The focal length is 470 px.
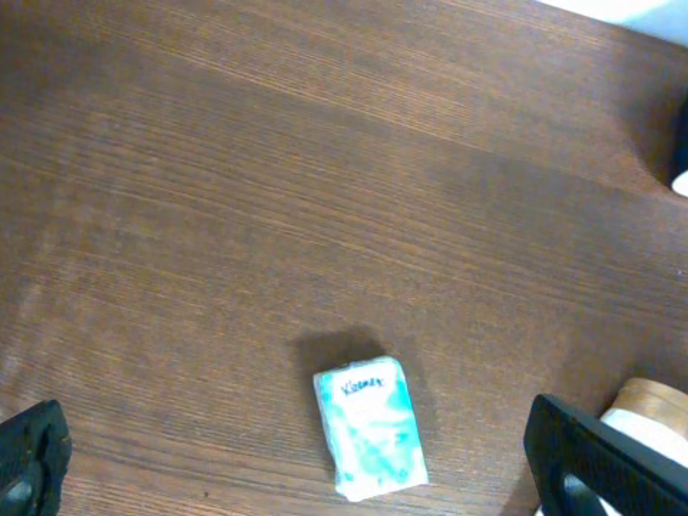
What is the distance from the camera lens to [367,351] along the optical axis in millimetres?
315

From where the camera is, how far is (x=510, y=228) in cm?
35.7

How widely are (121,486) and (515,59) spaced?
0.423m

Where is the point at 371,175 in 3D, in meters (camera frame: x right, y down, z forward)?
(0.019, -0.060, 0.343)

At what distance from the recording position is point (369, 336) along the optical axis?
12.51 inches

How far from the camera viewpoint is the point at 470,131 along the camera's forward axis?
0.368 metres

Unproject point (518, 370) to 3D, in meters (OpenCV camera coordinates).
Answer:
(0.120, 0.079, 0.335)

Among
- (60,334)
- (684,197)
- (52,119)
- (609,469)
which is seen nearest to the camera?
(609,469)

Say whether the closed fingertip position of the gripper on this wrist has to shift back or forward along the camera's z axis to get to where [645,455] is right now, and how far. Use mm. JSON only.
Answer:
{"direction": "back", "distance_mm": 21}

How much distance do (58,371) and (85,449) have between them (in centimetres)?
5.0

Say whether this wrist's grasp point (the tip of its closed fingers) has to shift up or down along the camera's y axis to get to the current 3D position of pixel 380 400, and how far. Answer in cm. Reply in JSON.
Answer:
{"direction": "down", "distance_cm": 5.2}

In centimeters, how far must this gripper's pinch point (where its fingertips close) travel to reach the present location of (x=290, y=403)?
21.3

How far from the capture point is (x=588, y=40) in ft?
1.343

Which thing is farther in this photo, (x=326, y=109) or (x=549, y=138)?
(x=549, y=138)

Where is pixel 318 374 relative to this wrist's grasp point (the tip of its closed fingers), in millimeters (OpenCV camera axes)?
(-6, 38, 192)

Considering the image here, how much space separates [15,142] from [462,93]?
1.074 feet

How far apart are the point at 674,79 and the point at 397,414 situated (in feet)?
1.229

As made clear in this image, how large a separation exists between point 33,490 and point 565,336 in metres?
0.344

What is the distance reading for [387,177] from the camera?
1.133ft

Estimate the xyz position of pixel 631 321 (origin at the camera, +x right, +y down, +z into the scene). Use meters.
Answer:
(0.212, 0.047, 0.362)

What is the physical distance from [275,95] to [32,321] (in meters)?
0.226

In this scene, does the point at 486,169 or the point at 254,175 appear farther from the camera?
the point at 486,169

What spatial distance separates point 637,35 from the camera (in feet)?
1.381

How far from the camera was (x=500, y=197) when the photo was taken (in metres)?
0.361

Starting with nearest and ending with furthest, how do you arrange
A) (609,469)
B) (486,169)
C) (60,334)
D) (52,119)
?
1. (609,469)
2. (60,334)
3. (52,119)
4. (486,169)

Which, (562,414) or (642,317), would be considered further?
(642,317)

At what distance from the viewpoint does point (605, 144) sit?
1.283 ft
